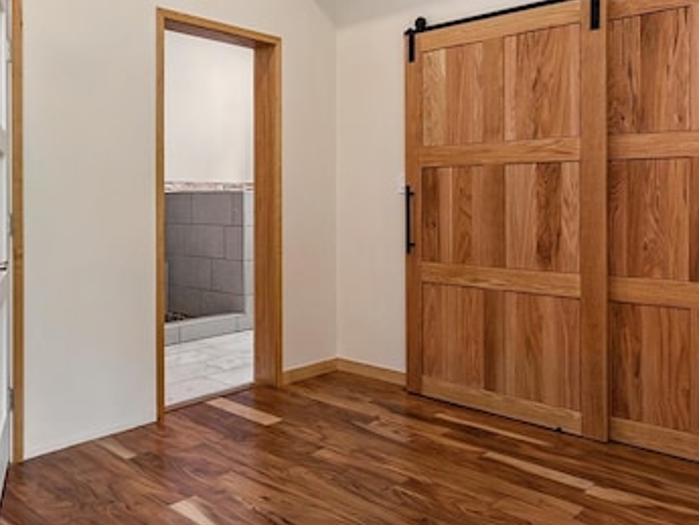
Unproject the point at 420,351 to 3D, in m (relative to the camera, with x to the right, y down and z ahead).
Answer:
(0.40, 0.52, 3.98)

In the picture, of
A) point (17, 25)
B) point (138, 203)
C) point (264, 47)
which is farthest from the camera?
point (264, 47)

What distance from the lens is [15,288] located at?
2.64 meters

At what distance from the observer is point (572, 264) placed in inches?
135

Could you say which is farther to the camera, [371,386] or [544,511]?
[371,386]

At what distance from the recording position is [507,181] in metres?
3.58

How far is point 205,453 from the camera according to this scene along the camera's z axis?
2966mm

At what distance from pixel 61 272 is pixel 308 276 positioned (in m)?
1.77

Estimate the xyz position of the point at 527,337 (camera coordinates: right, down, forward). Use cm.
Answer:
(91, 38, 359)

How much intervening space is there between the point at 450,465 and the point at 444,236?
135 cm

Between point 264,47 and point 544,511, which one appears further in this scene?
point 264,47

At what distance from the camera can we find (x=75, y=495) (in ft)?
8.12

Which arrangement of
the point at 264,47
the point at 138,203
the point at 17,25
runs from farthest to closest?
the point at 264,47
the point at 138,203
the point at 17,25

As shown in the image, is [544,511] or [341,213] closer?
[544,511]

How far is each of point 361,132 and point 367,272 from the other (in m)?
0.92

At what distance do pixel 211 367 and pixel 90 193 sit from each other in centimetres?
187

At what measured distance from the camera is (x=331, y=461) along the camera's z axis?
295 centimetres

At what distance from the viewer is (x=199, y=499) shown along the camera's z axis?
2512 millimetres

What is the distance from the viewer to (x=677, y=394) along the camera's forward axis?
10.5 feet

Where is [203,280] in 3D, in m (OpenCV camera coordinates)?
(-1.39, 0.17, 5.95)

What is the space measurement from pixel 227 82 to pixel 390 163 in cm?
237

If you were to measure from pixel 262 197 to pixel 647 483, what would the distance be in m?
2.44

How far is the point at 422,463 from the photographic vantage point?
298 centimetres
